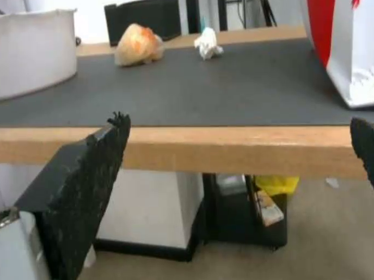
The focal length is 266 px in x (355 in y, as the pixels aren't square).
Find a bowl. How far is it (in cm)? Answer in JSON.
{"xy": [12, 62], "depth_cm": 40.5}
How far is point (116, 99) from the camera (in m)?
0.355
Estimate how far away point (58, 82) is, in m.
0.464
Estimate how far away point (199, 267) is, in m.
1.138
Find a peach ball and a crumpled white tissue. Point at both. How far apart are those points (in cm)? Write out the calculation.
Peach ball: pixel (139, 50), depth ≈ 51.1 cm
Crumpled white tissue: pixel (208, 45), depth ≈ 49.3 cm
Difference across the image ≈ 13.3 cm
Depth difference = 51.1 - 49.3 = 1.8 cm
Distance = √(difference across the image² + depth difference²) = √(13.3² + 1.8²) = 13.4 cm
